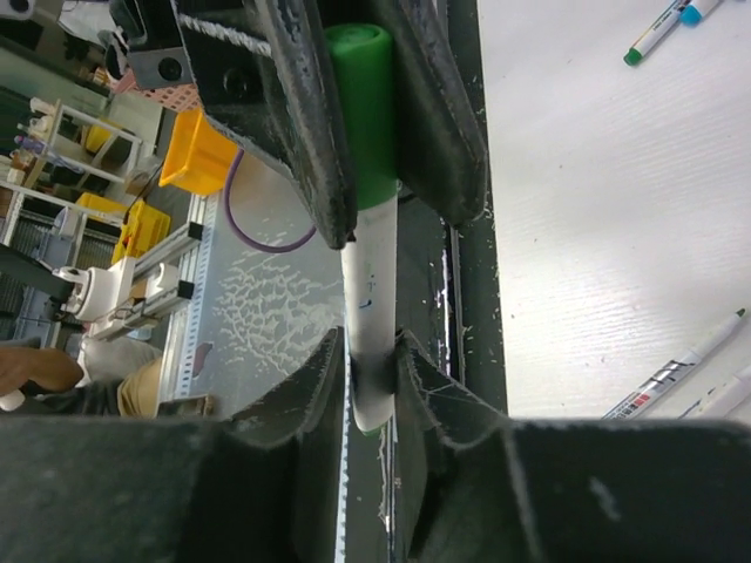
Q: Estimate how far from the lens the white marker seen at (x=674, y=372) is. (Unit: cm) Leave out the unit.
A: 25.2
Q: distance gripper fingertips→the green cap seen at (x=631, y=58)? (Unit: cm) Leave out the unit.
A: 30.4
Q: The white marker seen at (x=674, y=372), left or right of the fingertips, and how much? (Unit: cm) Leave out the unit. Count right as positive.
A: 16.8
